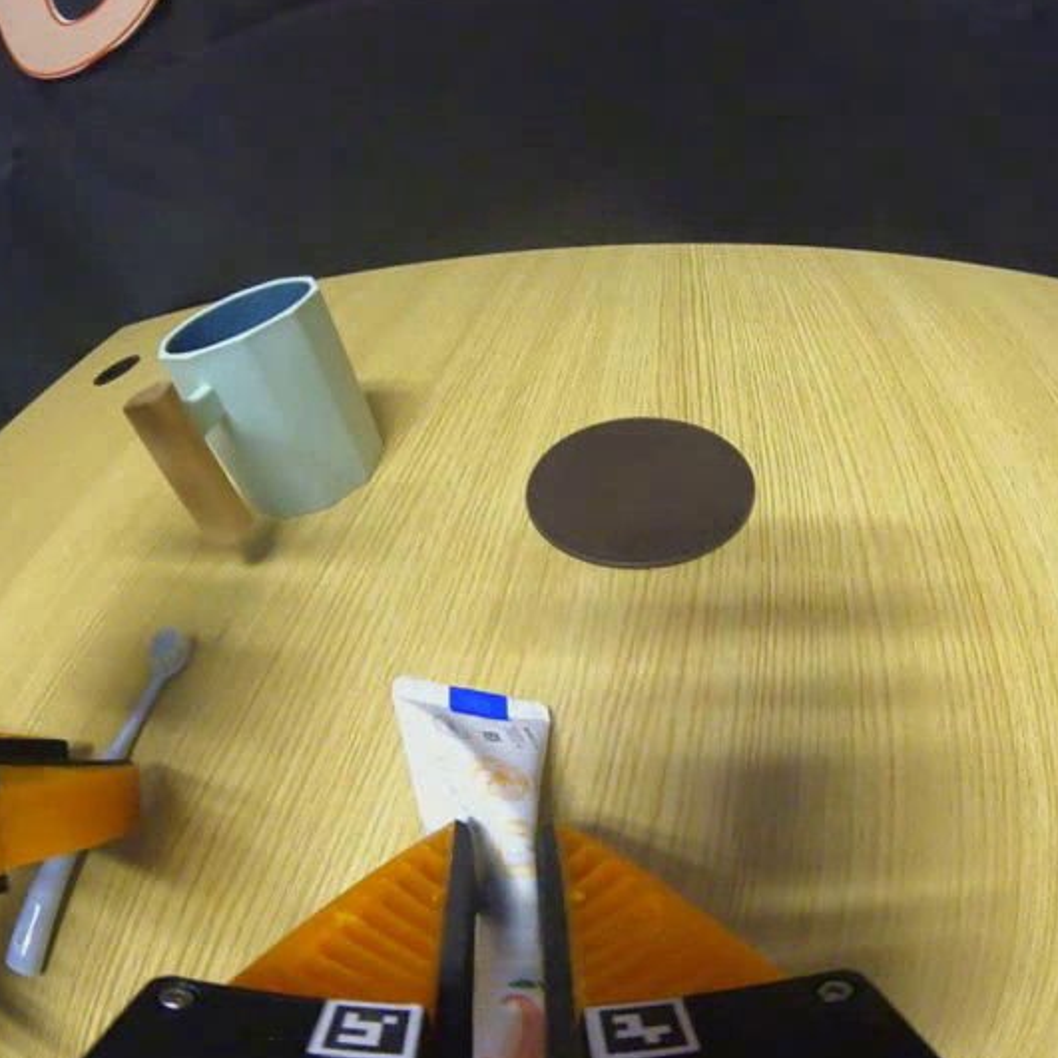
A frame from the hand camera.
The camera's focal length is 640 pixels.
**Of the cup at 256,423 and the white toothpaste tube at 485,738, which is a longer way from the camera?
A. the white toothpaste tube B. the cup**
B

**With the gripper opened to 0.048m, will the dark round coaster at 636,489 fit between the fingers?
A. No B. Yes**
A

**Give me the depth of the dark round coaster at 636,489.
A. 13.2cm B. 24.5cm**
B

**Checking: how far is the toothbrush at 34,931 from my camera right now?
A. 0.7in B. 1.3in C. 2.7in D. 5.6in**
D

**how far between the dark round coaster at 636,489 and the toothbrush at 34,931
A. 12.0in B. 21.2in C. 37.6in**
A

